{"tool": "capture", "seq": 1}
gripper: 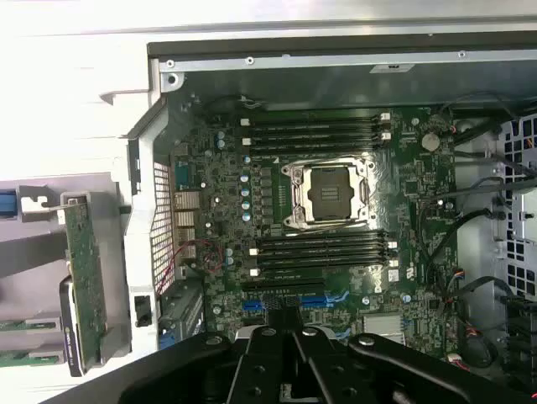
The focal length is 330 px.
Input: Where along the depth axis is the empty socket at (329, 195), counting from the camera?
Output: 0.359 m.
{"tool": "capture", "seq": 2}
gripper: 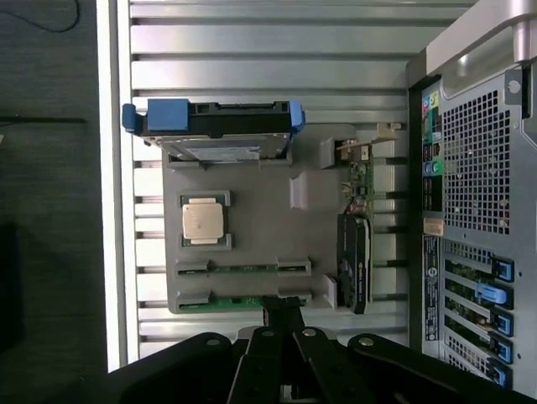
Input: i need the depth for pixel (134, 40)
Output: 0.369 m.
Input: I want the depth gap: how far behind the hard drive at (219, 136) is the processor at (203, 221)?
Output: 0.134 m.
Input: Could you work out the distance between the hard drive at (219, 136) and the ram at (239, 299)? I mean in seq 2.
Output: 0.208 m.
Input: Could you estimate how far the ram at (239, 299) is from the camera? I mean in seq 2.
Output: 0.364 m.
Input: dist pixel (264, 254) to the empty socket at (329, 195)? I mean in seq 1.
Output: 0.095 m.
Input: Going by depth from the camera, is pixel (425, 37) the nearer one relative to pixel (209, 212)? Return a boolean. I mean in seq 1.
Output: True
